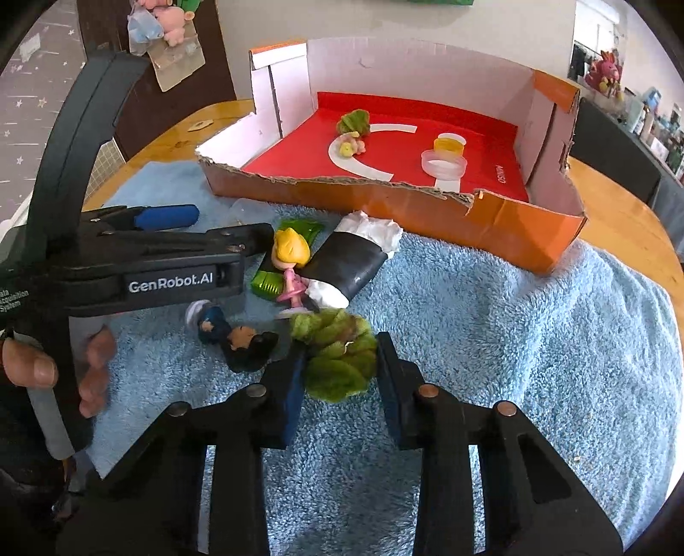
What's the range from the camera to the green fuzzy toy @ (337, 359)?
10.2 cm
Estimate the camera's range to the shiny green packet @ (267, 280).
13.9 cm
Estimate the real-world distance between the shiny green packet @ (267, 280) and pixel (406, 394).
9.4 cm
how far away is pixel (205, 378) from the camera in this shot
11.8 cm
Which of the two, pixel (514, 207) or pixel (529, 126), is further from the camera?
Pixel (529, 126)
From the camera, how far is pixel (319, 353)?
10.4 cm
